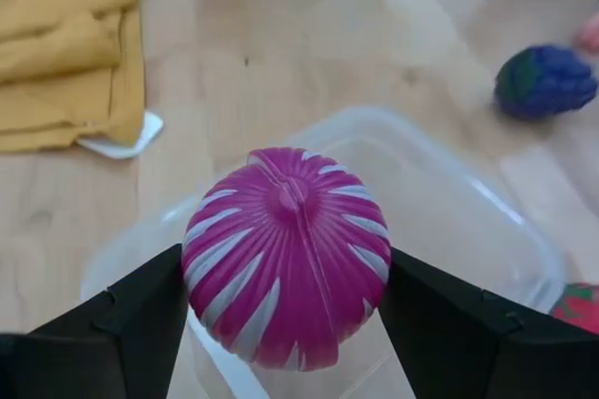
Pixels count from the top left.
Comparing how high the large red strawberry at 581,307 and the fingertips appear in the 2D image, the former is lower.
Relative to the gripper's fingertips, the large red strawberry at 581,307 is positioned 0.132 meters right, 0.041 meters down and 0.034 meters forward.
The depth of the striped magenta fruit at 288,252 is 0.080 meters.
